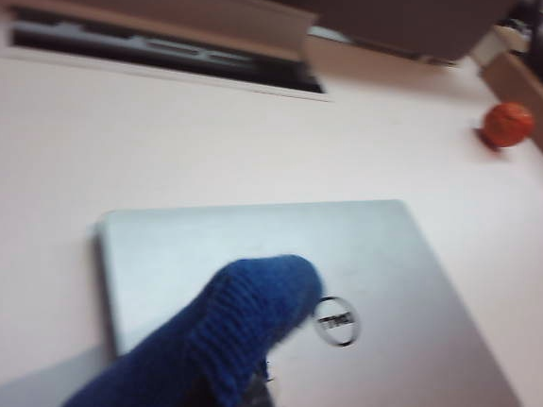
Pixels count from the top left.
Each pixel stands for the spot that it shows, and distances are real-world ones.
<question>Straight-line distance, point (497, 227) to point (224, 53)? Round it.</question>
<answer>The distance separating point (497, 227) and point (224, 53) is roughly 17 in.</answer>
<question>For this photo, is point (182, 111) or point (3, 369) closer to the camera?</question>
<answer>In the comparison between point (182, 111) and point (3, 369), the closer to the camera is point (3, 369).</answer>
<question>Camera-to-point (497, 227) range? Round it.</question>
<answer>Seen from the camera, point (497, 227) lies at a depth of 23 in.</answer>
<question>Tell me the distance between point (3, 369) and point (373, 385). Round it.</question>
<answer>Measured point to point, point (3, 369) and point (373, 385) are 10 in apart.</answer>
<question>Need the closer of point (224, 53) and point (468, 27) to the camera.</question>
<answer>In the comparison between point (224, 53) and point (468, 27), the closer to the camera is point (224, 53).</answer>
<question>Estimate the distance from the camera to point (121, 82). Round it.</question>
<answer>The z-distance from the camera to point (121, 82) is 16 in.</answer>
